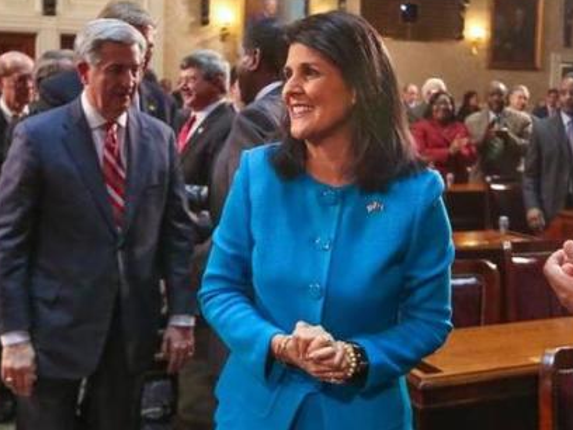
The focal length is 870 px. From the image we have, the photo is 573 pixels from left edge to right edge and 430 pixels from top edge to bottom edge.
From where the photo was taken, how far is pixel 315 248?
1.81 meters

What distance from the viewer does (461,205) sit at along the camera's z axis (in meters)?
7.26

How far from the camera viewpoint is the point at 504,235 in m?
4.32

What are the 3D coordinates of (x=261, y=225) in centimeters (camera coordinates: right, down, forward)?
(-5, 2, 187)

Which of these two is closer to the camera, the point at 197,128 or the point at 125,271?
the point at 125,271

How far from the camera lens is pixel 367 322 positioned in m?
1.80

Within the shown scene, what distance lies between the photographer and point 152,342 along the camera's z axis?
2.79 m

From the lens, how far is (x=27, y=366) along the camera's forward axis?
2496 mm

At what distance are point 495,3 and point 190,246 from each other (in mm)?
12895

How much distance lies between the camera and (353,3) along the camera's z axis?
1369 cm

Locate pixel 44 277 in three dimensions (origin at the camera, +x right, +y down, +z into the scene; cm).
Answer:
(-73, 19, 261)

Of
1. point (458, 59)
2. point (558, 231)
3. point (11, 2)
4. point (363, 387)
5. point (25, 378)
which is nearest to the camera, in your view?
point (363, 387)

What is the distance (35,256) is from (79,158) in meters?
0.33

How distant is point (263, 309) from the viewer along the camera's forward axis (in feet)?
6.17

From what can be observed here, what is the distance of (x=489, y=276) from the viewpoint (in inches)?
131

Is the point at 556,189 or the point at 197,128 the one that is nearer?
the point at 197,128

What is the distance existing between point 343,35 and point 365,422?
0.79 m

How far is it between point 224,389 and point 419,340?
45 cm

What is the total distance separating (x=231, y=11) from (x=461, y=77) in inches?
164

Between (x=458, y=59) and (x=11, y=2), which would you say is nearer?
(x=11, y=2)

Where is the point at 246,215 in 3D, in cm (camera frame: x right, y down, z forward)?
(-9, 0, 193)

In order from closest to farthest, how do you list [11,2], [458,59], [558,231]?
[558,231] → [11,2] → [458,59]

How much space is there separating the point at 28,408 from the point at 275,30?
1.48m
